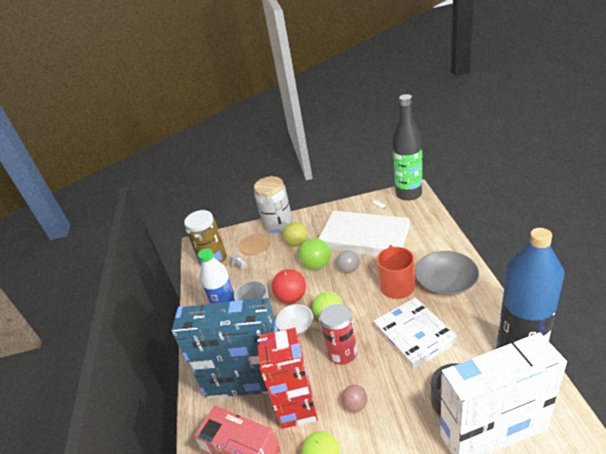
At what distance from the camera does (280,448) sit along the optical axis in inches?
35.39

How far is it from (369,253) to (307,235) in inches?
7.00

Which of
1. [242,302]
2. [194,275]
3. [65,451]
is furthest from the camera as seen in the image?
[194,275]

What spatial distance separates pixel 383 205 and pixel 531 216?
1449mm

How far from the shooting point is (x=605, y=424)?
1649mm

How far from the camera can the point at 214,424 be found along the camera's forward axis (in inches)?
34.42

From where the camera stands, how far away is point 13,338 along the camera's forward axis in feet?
7.46

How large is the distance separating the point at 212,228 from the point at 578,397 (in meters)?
0.87

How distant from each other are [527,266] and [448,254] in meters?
0.39

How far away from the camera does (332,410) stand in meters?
0.94

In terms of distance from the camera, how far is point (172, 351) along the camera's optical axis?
1.38m

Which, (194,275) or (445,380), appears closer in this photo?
(445,380)

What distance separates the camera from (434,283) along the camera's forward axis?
1146 mm

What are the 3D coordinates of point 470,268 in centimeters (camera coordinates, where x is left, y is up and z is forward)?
(-38.9, -9.6, 114.6)

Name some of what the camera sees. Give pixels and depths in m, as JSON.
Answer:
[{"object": "bowl", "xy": [294, 318], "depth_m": 1.131}, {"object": "box", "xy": [500, 396], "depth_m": 0.729}, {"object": "ball", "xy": [347, 261], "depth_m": 1.186}]

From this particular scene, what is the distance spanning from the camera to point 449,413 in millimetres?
785

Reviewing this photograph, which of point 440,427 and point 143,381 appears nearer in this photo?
point 440,427

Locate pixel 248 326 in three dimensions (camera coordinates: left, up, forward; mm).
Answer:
(96, -175, 865)
